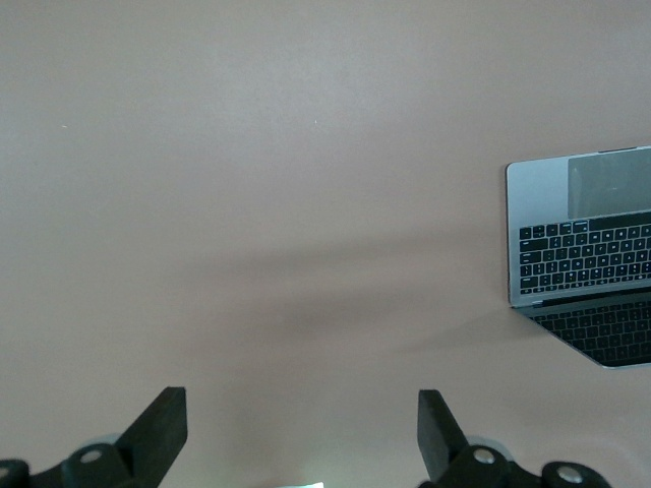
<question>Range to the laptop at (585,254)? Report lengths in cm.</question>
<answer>About 56.2 cm.</answer>
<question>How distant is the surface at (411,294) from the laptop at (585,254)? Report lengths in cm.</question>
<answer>About 25.6 cm.</answer>
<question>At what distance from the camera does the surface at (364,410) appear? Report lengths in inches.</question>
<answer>About 24.2 in.</answer>
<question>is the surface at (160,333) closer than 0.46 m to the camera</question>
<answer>Nope.</answer>
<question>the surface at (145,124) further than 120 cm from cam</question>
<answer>Nope.</answer>
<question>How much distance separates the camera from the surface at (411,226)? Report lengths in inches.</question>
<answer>About 21.8 in.</answer>
